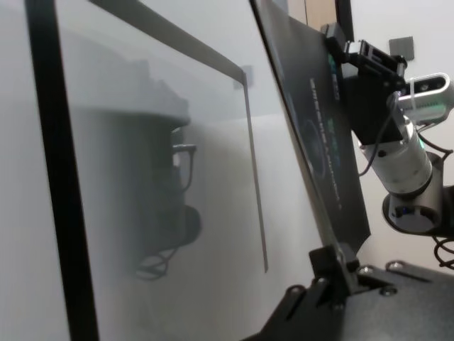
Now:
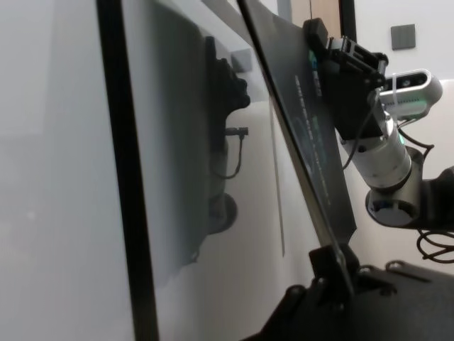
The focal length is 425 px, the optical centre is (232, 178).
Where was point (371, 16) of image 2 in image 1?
[369, 30]
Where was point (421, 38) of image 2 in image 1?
[419, 51]
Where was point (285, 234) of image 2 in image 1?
[268, 250]
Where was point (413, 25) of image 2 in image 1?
[411, 38]
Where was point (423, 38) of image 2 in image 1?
[422, 50]
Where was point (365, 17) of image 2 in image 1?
[363, 30]
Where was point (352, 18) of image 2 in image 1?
[351, 31]
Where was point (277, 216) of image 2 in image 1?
[258, 232]
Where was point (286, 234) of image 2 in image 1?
[270, 250]
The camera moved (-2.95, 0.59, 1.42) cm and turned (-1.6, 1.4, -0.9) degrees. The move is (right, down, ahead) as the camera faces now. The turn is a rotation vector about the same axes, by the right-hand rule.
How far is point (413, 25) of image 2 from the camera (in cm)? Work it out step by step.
In image 1: (411, 38)
Lens distortion: small
Without the rotation = (411, 38) rotated by (1.6, -1.4, 0.9) degrees = (403, 29)
Disparity in x = 403 - 413 = -10 px
Pixels from centre = 403 - 232 = 171 px
Depth = (focal length * move right - pixels from centre * move ahead) / disparity = (425 * (-2.95) - 171 * 1.42) / (-10) = (-1253.75 - 242.82) / (-10) = -1496.57 / (-10) = 149.7 cm
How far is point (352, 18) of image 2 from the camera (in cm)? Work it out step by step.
In image 1: (351, 31)
Lens distortion: small
Without the rotation = (351, 31) rotated by (1.6, -1.4, 0.9) degrees = (343, 20)
Disparity in x = 343 - 352 = -9 px, too small to triangulate
Depth by eye ~ 152.6 cm
